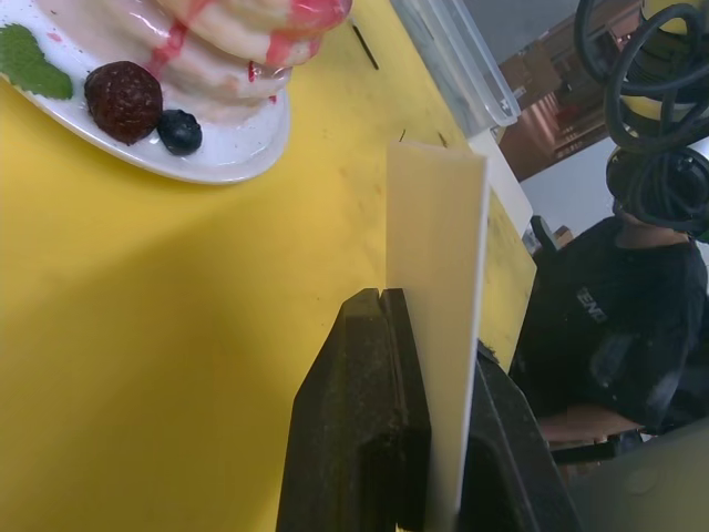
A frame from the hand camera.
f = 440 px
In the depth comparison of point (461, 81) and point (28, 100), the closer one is point (28, 100).
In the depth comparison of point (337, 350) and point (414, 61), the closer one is point (337, 350).
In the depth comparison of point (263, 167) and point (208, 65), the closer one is point (208, 65).
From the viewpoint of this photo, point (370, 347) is 6.5 cm away.
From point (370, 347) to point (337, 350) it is 0.5 cm.
